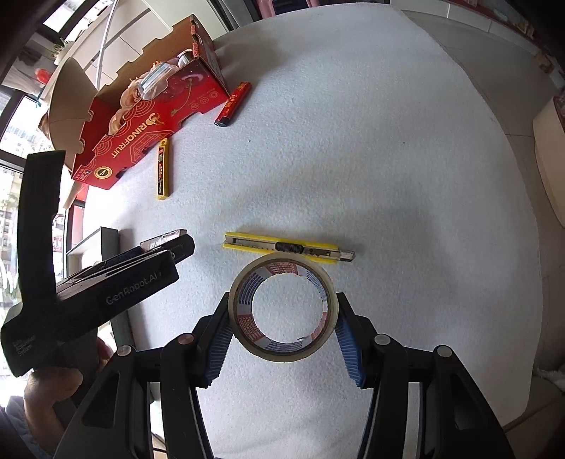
The range from the camera to point (308, 109) is 21.8 cm.
The camera sees point (371, 164) at a depth of 19.3 cm.
In this image, the depth of point (409, 317) is roughly 16.8 cm.
When point (231, 303) and point (177, 212) are compared by camera distance, the farther is point (177, 212).
The depth of point (375, 298) is 17.9 cm.
Straight-line distance, point (231, 303) to point (398, 88): 29.0 cm.
The camera is separated from point (398, 88) by 19.2 cm.
